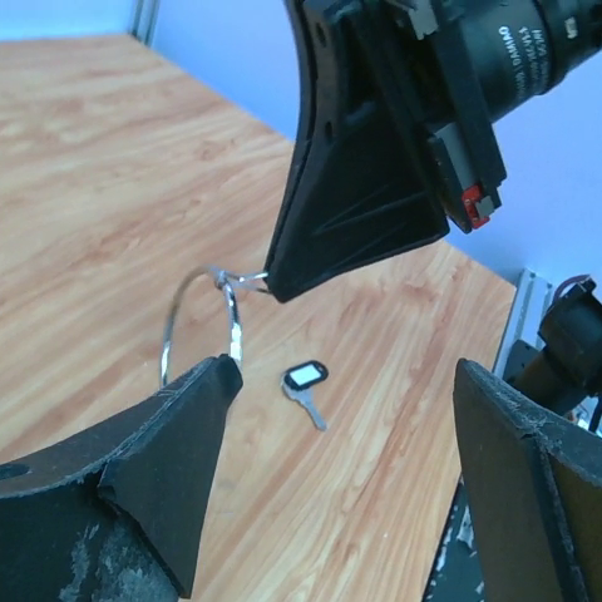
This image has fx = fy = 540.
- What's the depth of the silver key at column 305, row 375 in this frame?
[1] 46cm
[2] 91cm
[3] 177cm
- [1]
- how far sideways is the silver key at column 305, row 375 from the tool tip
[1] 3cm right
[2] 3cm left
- [2]
